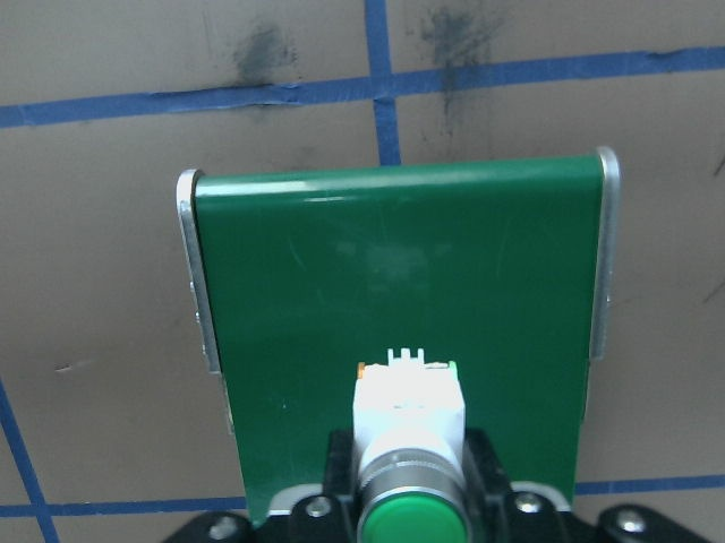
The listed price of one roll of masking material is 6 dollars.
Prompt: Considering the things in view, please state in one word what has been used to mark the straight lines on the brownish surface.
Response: Tape

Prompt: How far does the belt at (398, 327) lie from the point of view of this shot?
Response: 21.0 cm

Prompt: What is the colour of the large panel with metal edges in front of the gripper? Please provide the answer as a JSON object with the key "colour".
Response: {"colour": "green"}

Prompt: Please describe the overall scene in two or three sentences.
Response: A large, glossy green panel resembling a conveyor belt, with metal strips along its sides, lies on a brownish surface. Blue tape forms crossing lines on that surface, which also bears dark smudges. At the lower edge of the view, there is a dark mechanism with screws, along with a white part and a rounded green end.

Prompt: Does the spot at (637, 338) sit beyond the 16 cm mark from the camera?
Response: yes

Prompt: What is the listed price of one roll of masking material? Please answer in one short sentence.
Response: The listed price is 6 dollars.

